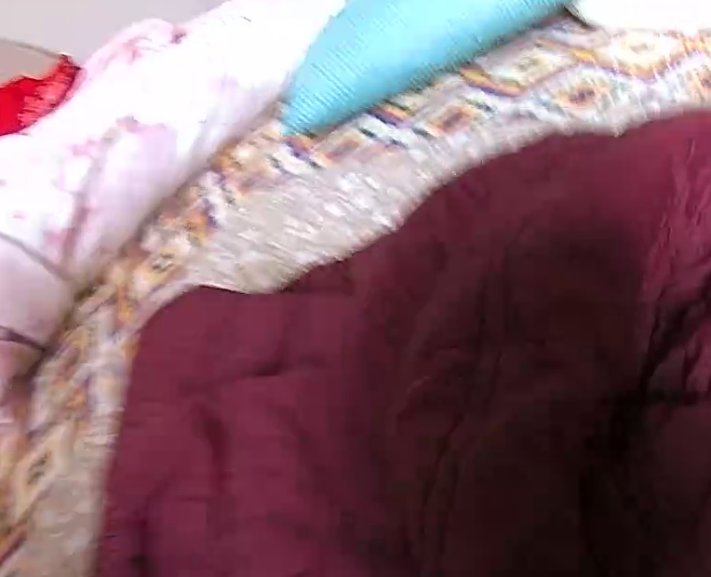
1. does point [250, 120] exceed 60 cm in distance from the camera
Yes
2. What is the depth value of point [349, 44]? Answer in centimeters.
About 63.6 cm.
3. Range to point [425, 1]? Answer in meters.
0.601 m from the camera.
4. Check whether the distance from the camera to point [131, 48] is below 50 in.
Yes
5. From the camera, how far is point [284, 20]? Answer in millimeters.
Roughly 872 mm from the viewpoint.
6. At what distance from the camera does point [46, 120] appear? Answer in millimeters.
Point [46, 120] sits about 652 mm away.
